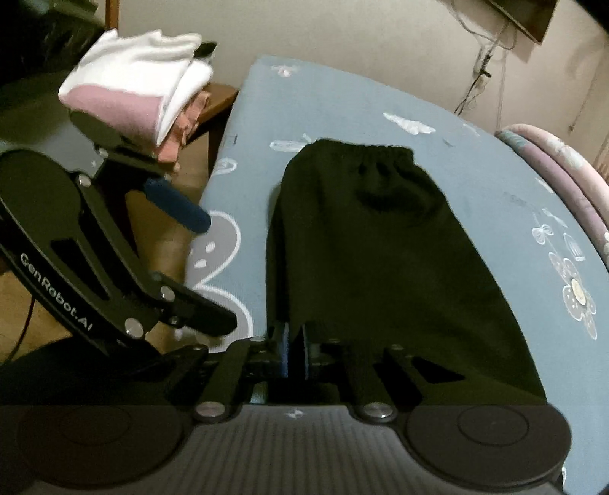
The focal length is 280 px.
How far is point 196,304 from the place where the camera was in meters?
0.141

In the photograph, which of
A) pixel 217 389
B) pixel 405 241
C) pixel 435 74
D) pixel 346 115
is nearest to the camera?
pixel 217 389

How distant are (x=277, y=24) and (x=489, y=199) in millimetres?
1252

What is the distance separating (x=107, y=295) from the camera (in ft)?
0.301

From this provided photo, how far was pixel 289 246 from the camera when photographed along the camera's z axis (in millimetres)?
194

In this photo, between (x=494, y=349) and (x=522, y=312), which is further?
(x=522, y=312)

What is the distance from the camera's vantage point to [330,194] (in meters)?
0.233

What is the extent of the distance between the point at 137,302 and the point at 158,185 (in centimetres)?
9.0

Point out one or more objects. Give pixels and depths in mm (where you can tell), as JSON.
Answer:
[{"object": "wall", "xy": [526, 85]}, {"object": "wooden stand", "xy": [220, 99]}, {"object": "black garment", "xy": [380, 248], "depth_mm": 212}]

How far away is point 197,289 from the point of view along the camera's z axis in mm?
182

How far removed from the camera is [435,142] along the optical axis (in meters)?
0.501

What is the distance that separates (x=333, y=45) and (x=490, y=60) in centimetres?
95.5

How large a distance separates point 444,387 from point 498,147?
1.028m

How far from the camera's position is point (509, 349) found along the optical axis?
163mm

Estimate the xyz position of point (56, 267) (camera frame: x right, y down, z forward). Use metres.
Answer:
(-0.081, 0.002, 0.071)

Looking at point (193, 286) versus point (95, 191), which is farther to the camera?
point (193, 286)

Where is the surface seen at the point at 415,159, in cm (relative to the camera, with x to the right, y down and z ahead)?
(19.1, -16.5, 40.4)

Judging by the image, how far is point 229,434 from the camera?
2.01 inches
